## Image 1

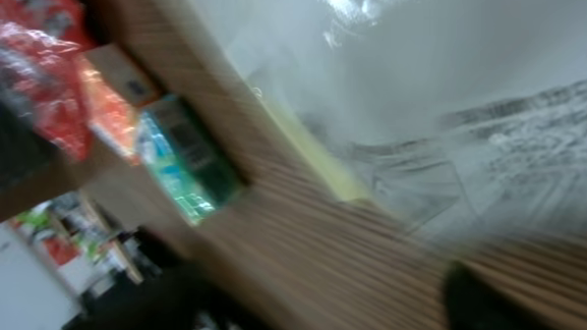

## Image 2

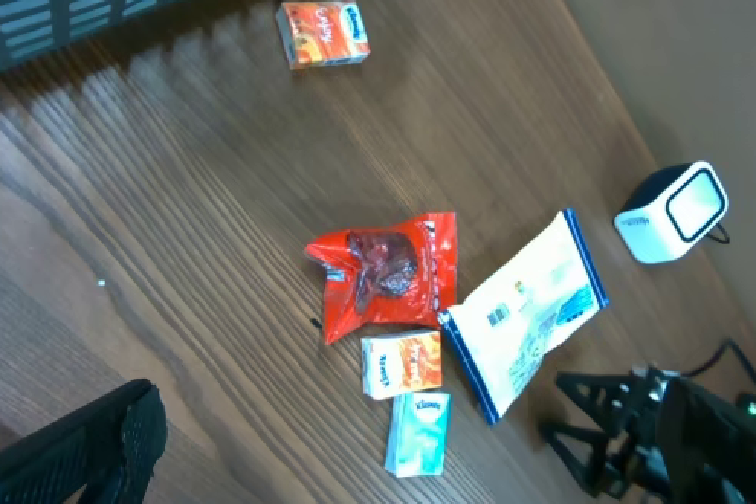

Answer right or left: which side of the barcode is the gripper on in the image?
left

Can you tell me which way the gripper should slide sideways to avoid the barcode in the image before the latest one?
right

